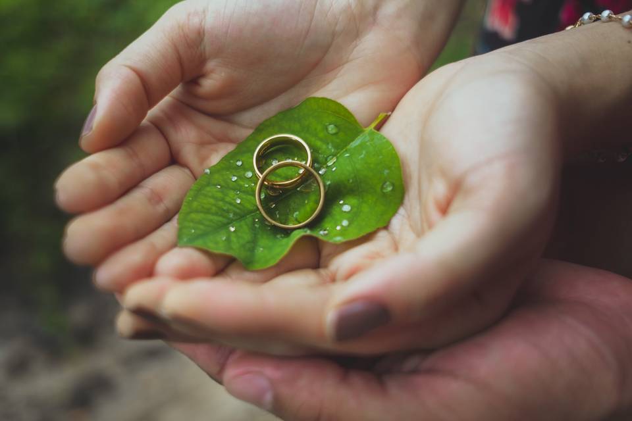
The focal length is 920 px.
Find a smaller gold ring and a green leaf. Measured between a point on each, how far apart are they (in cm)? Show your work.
Smaller gold ring: at (281, 166), depth ~ 27.5 cm
Green leaf: at (338, 167), depth ~ 27.9 cm
Difference in the image plane ~ 1.7 cm
Depth difference = 27.9 - 27.5 = 0.4 cm
Total distance = sqrt(difference in the image plane**2 + depth difference**2) = sqrt(1.7**2 + 0.4**2) = 1.7 cm
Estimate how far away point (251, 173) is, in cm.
28.0
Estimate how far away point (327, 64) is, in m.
0.31
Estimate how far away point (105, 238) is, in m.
0.25
